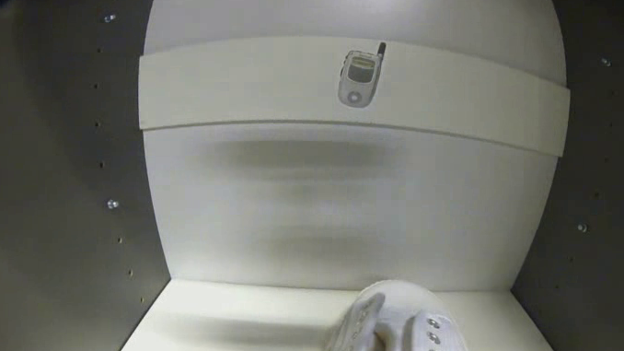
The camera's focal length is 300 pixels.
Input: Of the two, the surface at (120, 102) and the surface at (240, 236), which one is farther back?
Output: The surface at (240, 236).
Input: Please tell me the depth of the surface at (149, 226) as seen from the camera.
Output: ~22.5 cm.
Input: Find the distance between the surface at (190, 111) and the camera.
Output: ~20.9 cm.
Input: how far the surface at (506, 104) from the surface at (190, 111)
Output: ~23.2 cm.
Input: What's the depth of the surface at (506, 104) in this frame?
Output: ~19.0 cm.
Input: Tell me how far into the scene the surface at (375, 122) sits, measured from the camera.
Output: ~20.4 cm.
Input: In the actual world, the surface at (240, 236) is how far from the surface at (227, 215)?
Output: ~2.2 cm.
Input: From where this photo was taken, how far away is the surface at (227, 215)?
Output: ~22.8 cm.
